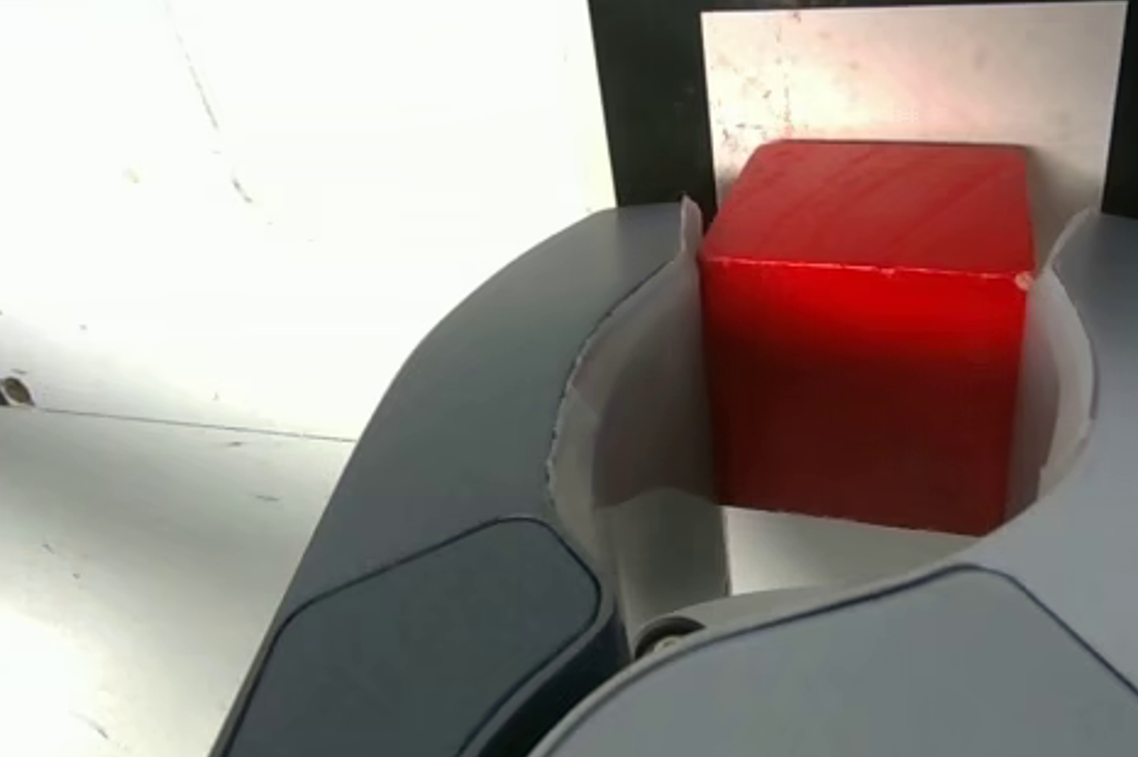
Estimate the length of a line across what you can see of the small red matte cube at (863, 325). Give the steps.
True span ~ 5.5 cm
Edge pixels: (855, 518), (872, 143)
Span in pixels = sqrt((872 - 855)**2 + (518 - 143)**2) = 375 px
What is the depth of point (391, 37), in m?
0.16
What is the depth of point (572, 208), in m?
0.17
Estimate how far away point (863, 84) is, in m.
0.15
